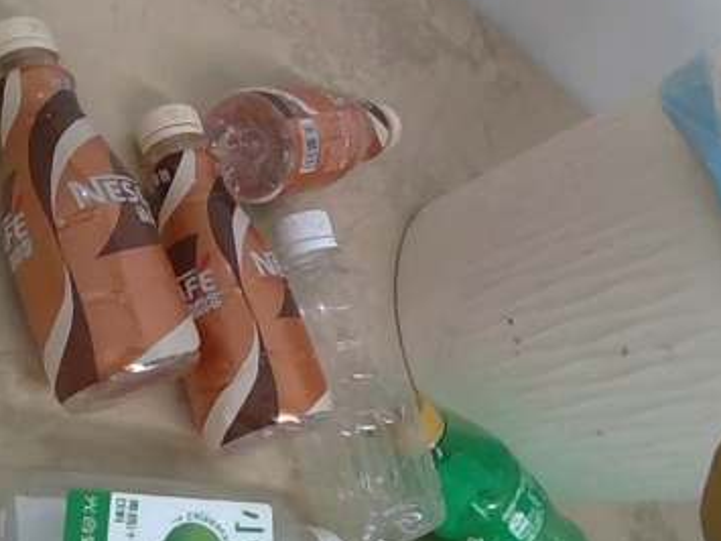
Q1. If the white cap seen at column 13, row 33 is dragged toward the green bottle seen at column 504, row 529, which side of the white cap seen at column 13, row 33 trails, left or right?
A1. Left.

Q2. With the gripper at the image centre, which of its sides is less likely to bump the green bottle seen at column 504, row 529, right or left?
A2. Left.

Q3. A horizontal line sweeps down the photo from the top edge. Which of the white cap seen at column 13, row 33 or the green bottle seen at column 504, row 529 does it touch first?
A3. The white cap.

